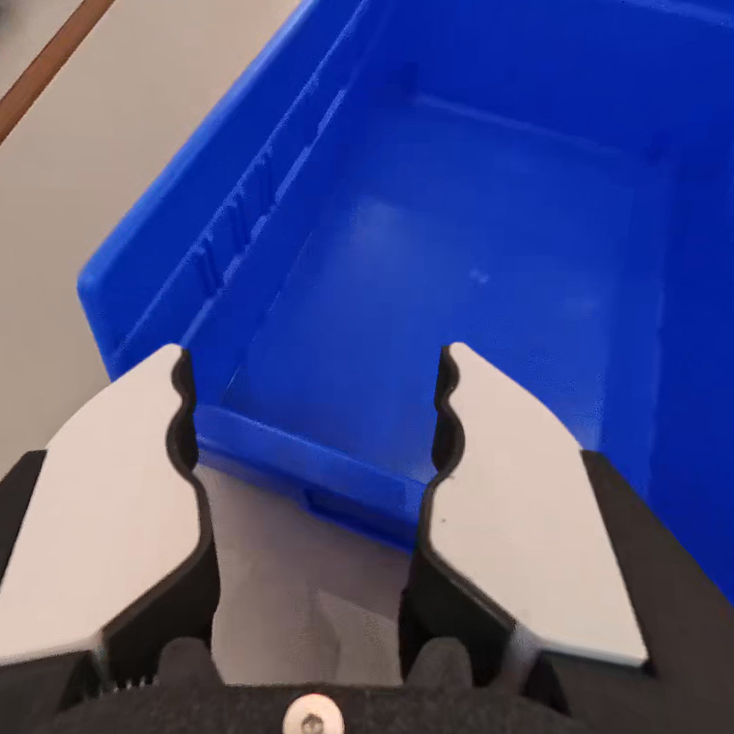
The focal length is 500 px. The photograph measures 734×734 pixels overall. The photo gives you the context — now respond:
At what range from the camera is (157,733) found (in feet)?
0.149

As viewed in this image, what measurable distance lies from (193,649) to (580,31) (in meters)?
0.336

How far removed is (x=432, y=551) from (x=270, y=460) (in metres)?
0.088

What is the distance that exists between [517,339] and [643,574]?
0.616 ft

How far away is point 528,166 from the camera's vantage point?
0.313 metres

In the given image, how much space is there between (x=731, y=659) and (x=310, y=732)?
0.165ft

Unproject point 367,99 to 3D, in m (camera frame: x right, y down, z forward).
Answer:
(-0.002, -0.154, 0.295)

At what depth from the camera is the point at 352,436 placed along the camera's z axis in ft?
0.706

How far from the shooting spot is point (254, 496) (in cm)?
19.9

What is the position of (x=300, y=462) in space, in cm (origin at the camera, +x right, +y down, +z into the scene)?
(-2.1, 3.0, 15.0)

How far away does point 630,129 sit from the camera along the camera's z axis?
31.4cm

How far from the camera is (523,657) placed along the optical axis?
6.2cm

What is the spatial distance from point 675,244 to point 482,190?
0.346 feet

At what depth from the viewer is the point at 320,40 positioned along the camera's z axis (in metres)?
0.211

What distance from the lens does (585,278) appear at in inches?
10.86

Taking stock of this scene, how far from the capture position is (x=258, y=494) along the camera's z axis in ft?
0.653

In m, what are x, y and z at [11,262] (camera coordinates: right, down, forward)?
(-0.183, -0.053, 0.239)

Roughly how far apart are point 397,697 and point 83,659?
37 mm
